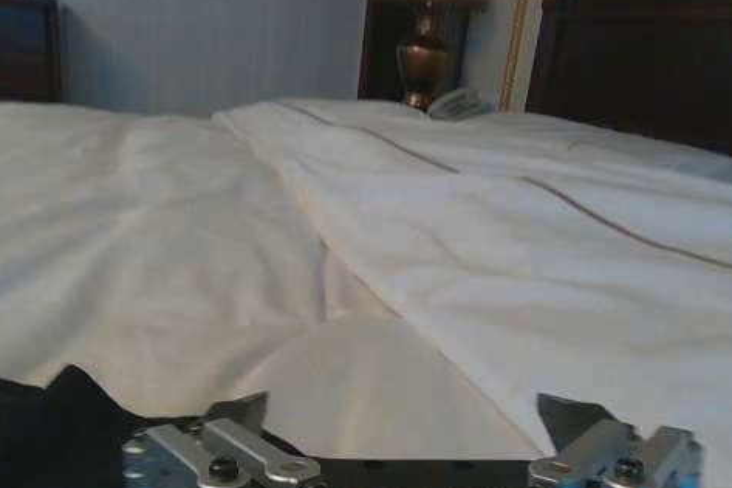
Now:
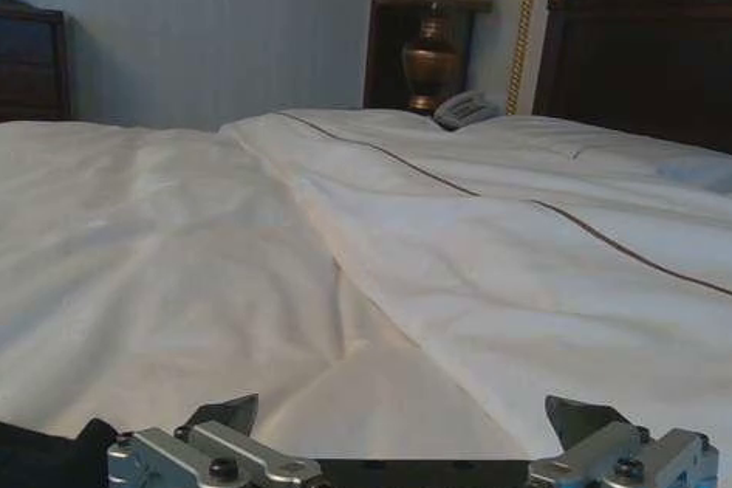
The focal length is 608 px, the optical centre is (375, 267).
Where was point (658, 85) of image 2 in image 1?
[649, 85]
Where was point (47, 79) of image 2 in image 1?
[39, 67]
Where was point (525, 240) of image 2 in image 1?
[511, 214]
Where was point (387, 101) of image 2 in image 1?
[381, 94]
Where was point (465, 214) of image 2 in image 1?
[452, 190]
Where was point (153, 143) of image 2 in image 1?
[144, 126]
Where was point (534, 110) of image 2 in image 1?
[527, 108]
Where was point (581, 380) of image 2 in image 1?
[561, 341]
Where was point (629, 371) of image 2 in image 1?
[609, 332]
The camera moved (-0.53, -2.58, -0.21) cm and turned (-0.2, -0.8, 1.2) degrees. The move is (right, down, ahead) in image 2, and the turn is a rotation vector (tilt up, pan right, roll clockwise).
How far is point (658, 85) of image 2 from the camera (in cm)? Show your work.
Same point in image 1: (649, 85)
Lens distortion: small
Without the rotation = (649, 85) rotated by (0.2, 0.8, -1.2) degrees = (656, 76)
Disparity in y = 76 − 85 = -9 px, too small to triangulate
Depth ≈ 155.2 cm
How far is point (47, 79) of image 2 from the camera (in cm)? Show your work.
Same point in image 1: (39, 67)
Lens distortion: small
Without the rotation = (39, 67) rotated by (0.2, 0.8, -1.2) degrees = (46, 73)
Disparity in y = 73 − 79 = -6 px, too small to triangulate
Depth ≈ 255.3 cm
